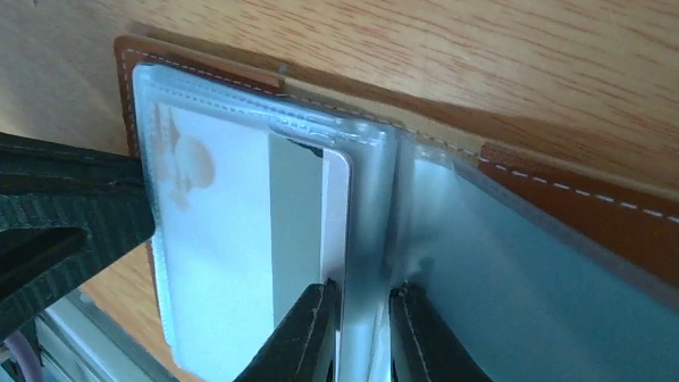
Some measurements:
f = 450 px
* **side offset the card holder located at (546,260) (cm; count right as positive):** 3.0
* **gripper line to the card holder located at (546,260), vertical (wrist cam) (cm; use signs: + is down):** -2.4
